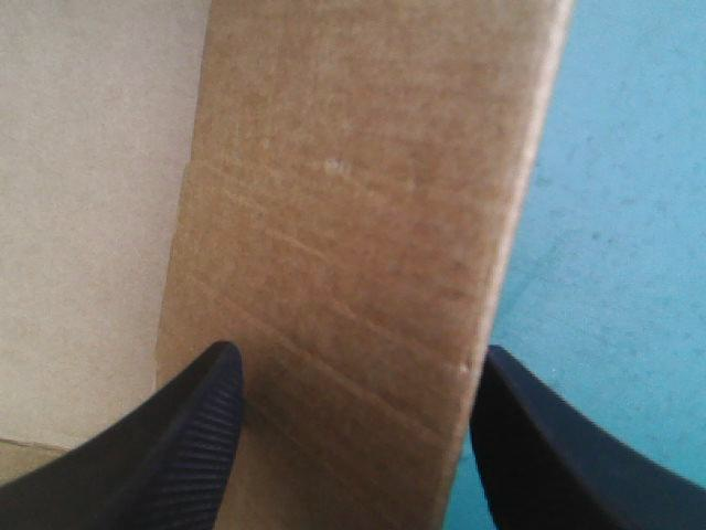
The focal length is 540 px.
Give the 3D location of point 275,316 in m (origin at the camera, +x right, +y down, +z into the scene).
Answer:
(-0.018, 0.018, 0.127)

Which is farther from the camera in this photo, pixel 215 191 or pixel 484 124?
pixel 215 191

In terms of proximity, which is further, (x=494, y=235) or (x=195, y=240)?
(x=195, y=240)

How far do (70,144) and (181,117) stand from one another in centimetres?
4.1

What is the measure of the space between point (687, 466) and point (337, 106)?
0.186m

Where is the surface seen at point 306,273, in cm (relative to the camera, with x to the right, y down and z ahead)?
(-1.0, 0.7, 11.7)

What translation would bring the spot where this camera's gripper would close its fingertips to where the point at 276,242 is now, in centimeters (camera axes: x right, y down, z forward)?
(-1.9, -3.1, 0.5)

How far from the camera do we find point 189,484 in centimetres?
8.8

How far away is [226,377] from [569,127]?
0.138 metres

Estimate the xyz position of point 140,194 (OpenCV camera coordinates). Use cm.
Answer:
(-7.4, -1.6, 19.1)

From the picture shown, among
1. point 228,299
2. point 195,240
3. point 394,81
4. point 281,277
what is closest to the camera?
point 394,81

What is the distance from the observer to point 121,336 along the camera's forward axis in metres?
0.198

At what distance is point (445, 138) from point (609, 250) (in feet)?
0.407

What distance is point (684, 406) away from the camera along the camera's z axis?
7.65 inches

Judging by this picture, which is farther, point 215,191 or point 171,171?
point 171,171

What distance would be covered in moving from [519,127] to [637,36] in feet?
0.422

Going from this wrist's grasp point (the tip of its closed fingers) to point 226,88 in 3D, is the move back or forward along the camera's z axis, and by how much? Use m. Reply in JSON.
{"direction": "forward", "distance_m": 0.032}

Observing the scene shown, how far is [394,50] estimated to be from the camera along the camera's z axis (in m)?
0.099

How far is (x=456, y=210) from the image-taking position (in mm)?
87

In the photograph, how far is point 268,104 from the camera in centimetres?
13.4

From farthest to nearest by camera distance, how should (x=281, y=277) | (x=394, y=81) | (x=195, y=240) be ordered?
(x=195, y=240) → (x=281, y=277) → (x=394, y=81)

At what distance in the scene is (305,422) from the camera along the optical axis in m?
0.116

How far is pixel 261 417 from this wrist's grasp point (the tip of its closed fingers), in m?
0.026

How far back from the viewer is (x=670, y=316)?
19.0cm

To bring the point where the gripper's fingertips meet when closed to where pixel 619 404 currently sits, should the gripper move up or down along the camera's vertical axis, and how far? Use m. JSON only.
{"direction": "down", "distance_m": 0.026}

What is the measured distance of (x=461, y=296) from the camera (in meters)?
0.086

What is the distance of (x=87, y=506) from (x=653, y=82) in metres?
0.191
